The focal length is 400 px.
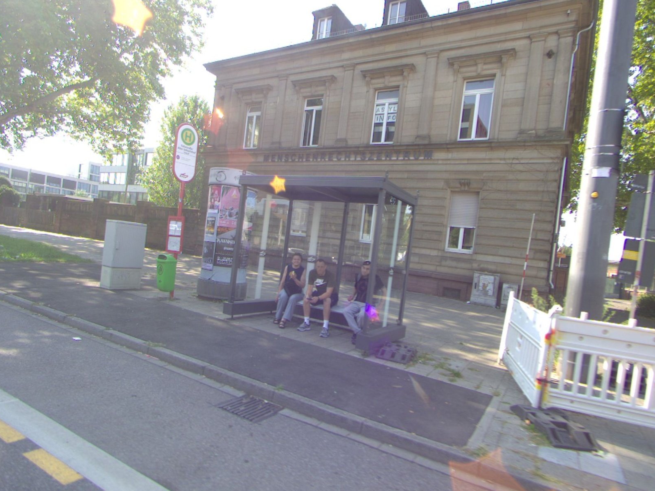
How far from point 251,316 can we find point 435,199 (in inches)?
376

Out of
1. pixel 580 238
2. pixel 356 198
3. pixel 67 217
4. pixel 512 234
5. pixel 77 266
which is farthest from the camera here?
pixel 67 217

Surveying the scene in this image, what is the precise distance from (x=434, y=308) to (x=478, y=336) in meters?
3.54

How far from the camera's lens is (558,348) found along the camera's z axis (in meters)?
4.20

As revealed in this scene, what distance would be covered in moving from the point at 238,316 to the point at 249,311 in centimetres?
27

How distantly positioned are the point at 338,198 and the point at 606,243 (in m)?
4.06

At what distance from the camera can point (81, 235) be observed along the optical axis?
26.3 metres

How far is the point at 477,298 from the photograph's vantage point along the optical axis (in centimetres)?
1365

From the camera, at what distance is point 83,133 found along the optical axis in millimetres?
25030

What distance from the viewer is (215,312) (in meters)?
7.54

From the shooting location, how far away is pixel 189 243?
21.3 m

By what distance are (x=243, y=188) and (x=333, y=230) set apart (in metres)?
10.1

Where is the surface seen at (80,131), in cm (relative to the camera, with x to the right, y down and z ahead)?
(-1354, -600, 2164)

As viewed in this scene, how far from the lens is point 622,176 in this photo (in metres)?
5.84

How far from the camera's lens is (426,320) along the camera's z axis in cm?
958

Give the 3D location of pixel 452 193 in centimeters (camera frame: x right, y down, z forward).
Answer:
(453, -182, 1495)

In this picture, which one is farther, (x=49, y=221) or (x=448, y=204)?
(x=49, y=221)

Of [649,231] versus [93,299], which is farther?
[93,299]

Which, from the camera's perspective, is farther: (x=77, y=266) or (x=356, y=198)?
(x=77, y=266)

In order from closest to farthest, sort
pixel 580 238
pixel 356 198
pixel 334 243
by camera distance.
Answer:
pixel 580 238
pixel 356 198
pixel 334 243

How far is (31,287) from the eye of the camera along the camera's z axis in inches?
311

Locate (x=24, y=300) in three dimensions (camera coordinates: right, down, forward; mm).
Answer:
(-5253, 916, 6742)

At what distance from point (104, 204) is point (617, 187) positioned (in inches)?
1069
